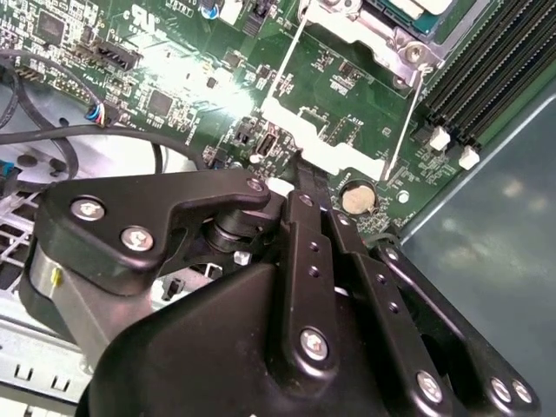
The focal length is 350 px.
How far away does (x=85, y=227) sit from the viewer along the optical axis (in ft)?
0.218

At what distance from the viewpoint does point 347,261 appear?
103 millimetres

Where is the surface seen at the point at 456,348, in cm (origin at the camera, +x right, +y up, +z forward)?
(4.9, -3.8, 9.2)

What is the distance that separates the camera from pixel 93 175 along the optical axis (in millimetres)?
223

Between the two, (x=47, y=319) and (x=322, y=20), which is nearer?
(x=47, y=319)

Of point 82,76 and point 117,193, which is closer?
point 117,193

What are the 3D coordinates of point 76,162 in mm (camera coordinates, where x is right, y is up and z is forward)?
(-111, 24, 190)

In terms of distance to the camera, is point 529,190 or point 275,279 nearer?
point 275,279

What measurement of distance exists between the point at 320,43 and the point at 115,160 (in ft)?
0.463

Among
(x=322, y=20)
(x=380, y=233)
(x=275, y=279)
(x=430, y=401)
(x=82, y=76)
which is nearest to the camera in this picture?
(x=430, y=401)

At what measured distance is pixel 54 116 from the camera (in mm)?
200

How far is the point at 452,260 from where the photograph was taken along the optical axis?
183 mm

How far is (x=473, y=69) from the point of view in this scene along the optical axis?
0.541 feet

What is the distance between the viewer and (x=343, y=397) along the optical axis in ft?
0.210

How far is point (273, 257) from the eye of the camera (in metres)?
0.101

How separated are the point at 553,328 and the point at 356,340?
22.9cm

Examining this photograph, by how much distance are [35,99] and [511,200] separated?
0.259m

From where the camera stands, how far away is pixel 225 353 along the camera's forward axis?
61 mm

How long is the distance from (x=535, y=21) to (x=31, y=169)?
11.12 inches

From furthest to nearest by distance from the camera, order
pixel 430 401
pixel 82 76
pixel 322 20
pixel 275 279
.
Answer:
1. pixel 82 76
2. pixel 322 20
3. pixel 275 279
4. pixel 430 401

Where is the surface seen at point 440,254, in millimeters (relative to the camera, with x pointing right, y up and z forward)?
(89, -26, 186)

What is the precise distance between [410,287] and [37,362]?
0.601 feet

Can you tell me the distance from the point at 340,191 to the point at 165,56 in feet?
0.392
